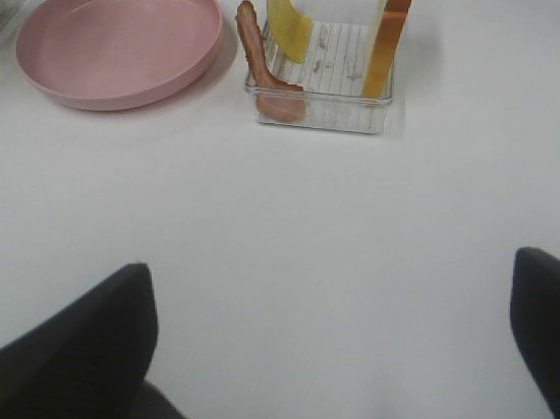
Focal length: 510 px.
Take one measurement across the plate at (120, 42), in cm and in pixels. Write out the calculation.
Real span: about 19.8 cm
Edge pixels: (16, 55), (220, 30)
Span in the image = sqrt((220 - 16)^2 + (55 - 30)^2) = 206 px
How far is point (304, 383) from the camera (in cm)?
33.7
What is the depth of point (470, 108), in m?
0.502
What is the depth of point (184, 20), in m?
0.575
